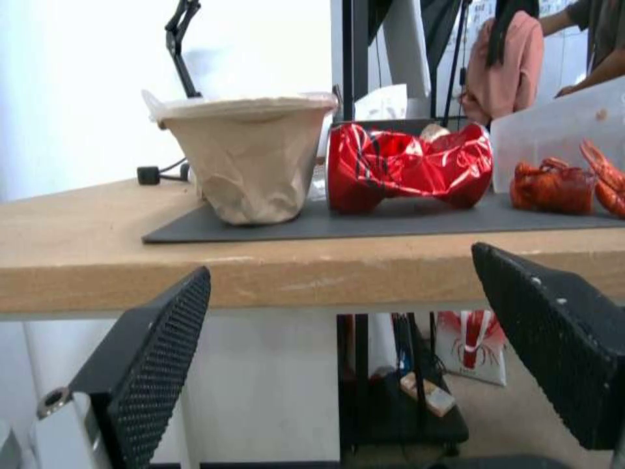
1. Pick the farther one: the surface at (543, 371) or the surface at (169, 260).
The surface at (169, 260)
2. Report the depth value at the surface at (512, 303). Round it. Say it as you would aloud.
Ten centimetres
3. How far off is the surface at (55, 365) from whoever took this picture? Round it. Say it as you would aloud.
Ninety-two centimetres
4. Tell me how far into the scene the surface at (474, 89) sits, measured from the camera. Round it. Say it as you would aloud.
One hundred eighty-two centimetres
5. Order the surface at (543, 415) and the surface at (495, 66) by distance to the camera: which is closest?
The surface at (543, 415)
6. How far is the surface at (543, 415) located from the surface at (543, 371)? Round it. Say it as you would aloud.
One hundred forty centimetres
